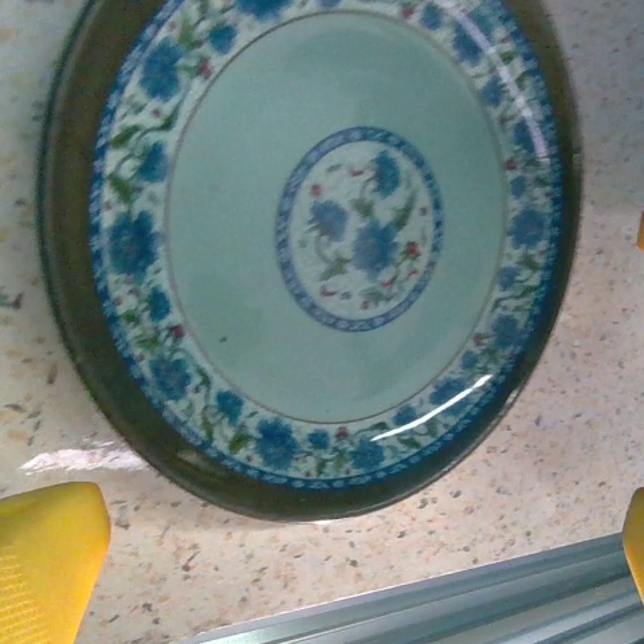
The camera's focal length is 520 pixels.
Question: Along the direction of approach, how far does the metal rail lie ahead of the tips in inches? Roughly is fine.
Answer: 3 inches.

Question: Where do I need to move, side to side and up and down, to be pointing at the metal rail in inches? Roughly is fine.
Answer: Right: 2 inches and down: 5 inches.

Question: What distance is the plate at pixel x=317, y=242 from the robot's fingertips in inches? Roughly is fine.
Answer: 3 inches.

